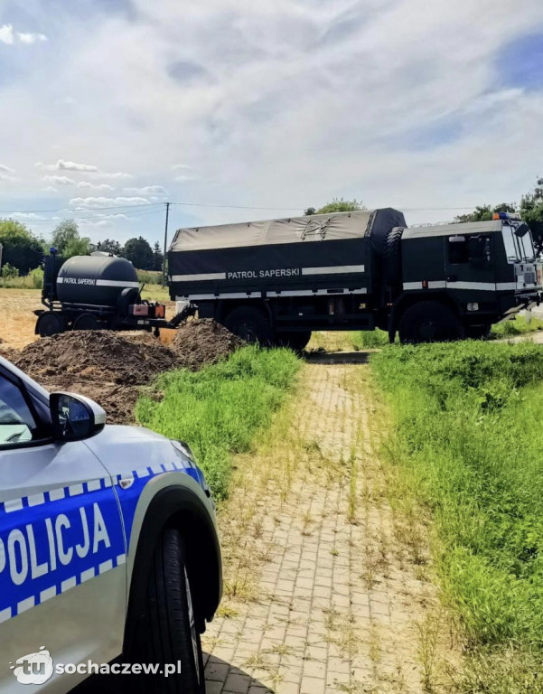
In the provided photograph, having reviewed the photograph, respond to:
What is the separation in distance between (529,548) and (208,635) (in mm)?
2327

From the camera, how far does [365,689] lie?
3117 millimetres

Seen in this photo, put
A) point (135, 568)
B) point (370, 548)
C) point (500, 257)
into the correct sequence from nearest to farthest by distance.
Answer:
point (135, 568) < point (370, 548) < point (500, 257)

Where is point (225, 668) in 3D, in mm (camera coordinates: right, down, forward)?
(-227, 1584, 3275)

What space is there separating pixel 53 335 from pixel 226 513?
9.70 meters

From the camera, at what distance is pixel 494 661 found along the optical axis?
10.4ft

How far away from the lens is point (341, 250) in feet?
52.4

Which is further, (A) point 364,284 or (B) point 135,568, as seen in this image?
(A) point 364,284

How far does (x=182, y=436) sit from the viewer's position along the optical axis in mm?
6914

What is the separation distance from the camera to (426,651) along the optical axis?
10.9ft

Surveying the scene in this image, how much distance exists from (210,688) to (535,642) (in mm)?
1626

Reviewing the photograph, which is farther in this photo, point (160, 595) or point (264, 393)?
point (264, 393)

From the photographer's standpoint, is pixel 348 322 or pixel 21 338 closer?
pixel 348 322

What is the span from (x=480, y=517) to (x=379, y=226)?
12236mm

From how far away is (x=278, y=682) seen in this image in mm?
3178

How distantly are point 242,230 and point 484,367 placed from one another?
863cm

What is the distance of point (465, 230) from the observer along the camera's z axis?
15016 millimetres

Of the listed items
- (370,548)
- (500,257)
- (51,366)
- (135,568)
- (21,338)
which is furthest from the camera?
(21,338)

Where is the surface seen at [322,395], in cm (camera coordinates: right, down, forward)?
(88, 82, 1130)

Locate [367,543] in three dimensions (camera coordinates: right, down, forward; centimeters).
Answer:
(71, 145, 492)

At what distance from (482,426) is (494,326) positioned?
49.0ft

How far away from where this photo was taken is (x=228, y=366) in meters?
12.5

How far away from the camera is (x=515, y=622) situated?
3473 mm
